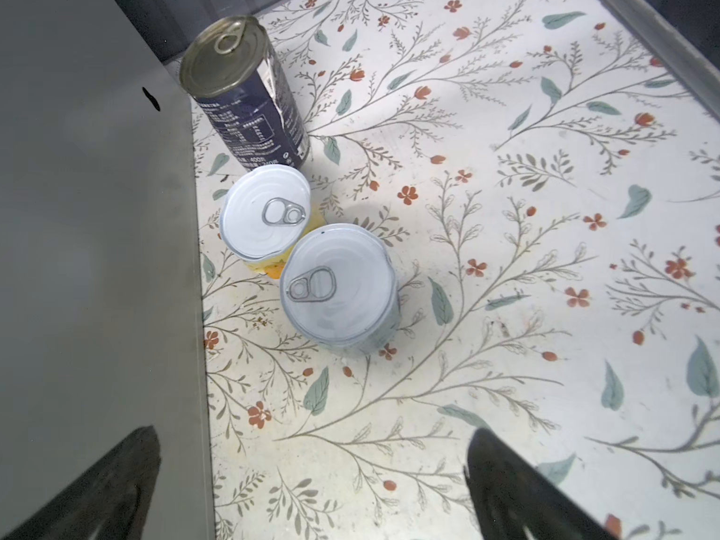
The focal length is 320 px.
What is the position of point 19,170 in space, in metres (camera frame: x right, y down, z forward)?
(-0.181, -0.049, 0.141)

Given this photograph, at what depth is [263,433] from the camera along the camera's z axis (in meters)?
0.232

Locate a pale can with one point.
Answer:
(336, 289)

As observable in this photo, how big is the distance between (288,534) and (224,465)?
64 mm

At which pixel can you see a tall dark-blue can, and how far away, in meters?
(249, 98), 0.223 meters

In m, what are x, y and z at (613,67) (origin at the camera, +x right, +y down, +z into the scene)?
(0.200, -0.153, 0.288)

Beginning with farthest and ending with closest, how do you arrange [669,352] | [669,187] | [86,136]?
1. [669,187]
2. [669,352]
3. [86,136]

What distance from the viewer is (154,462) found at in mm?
84

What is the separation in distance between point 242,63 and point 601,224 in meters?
0.275

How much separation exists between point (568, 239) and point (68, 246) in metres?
0.325

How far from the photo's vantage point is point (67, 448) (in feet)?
0.436

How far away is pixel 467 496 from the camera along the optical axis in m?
0.206

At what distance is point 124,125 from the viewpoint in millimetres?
235

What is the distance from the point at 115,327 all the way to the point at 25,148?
0.106 metres

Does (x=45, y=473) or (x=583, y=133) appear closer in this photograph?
(x=45, y=473)

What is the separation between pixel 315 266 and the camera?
204 mm

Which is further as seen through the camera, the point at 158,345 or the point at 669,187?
the point at 669,187

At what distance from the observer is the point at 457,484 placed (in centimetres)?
20.8

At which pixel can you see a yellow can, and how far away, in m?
[263,213], 0.226 m

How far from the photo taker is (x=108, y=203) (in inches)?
7.75
